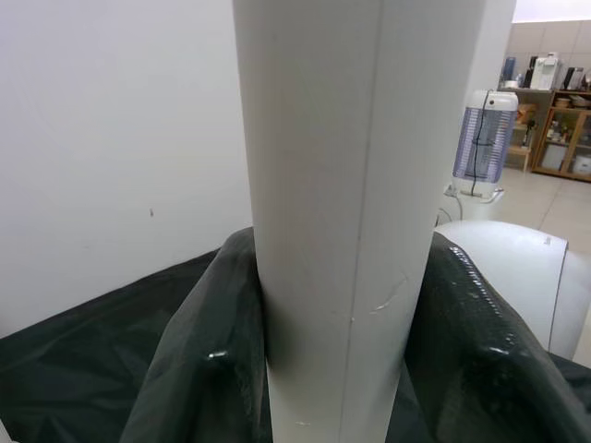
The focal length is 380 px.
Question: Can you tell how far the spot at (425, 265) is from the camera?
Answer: 3 in

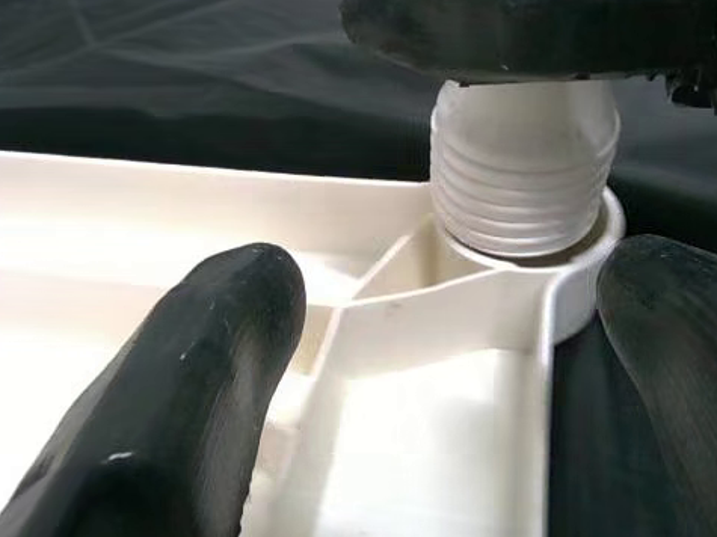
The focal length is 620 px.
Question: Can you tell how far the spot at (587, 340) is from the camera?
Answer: 7 in

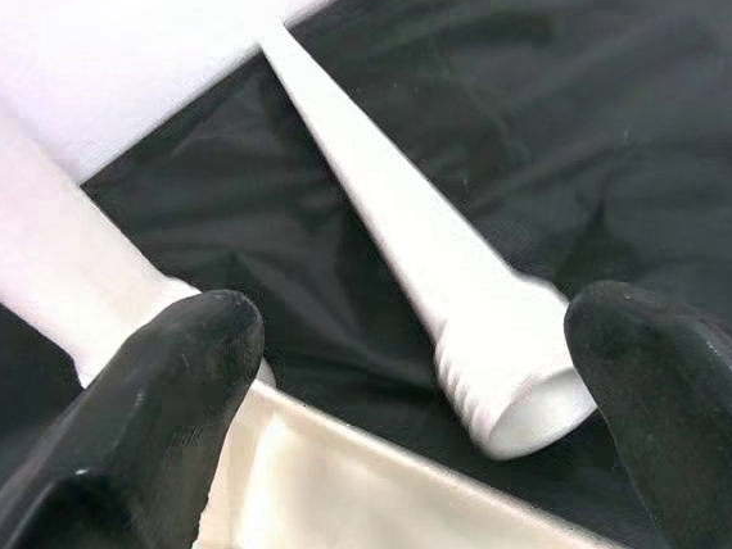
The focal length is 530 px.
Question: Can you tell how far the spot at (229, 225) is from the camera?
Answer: 11 in

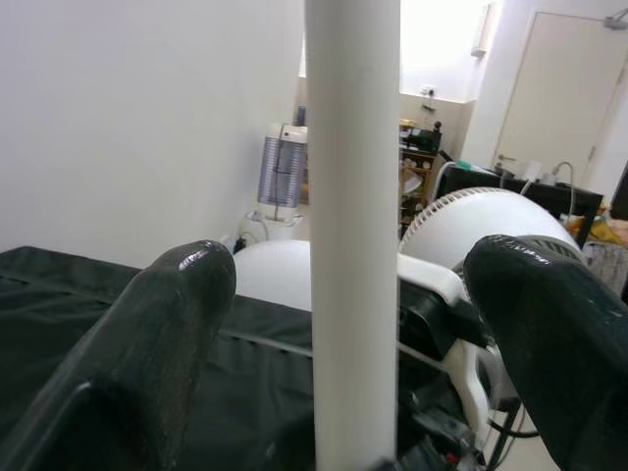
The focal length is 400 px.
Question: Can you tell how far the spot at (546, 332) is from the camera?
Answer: 3 in

